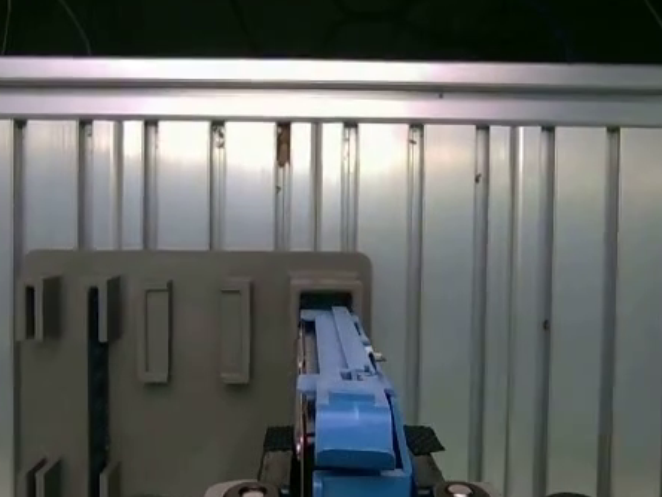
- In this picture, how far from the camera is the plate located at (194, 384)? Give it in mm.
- Its depth is about 348 millimetres.
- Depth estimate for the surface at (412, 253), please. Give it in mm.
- Depth: 361 millimetres.
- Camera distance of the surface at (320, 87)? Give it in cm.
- The camera is 35.1 centimetres from the surface at (320, 87).
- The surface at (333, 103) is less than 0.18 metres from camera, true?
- no
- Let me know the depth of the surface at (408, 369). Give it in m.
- The surface at (408, 369) sits about 0.363 metres away.
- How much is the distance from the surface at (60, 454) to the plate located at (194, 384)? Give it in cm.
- I'd say 9.2 centimetres.
